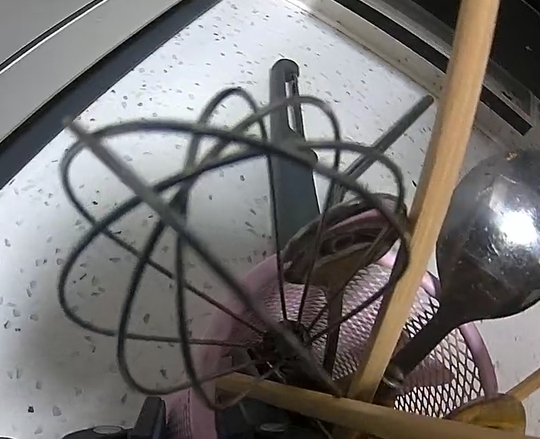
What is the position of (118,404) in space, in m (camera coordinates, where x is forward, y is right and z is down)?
(0.181, -0.059, 0.072)

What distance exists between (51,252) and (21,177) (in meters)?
0.043

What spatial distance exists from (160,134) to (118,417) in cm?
14.4

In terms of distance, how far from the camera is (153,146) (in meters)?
0.249

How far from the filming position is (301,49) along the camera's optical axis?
1.093ft

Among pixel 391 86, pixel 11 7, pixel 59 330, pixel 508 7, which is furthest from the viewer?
pixel 391 86

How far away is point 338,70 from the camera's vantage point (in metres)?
0.334

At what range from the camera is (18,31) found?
163 millimetres

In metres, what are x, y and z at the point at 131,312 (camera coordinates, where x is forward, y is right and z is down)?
(0.202, -0.058, 0.039)

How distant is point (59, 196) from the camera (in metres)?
0.218

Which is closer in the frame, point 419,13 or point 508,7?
point 508,7

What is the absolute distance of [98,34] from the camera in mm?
223

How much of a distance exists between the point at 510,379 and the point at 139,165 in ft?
0.771

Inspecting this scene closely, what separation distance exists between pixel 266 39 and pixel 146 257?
0.614ft

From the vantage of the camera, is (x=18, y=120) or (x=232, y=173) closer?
(x=18, y=120)

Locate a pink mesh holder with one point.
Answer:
(447, 377)

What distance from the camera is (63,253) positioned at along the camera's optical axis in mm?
205

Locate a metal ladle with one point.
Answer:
(504,236)

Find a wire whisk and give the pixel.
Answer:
(193, 216)

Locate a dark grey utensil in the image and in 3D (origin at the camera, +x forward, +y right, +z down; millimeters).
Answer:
[287, 143], at (267, 10, -41)

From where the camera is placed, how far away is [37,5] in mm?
164
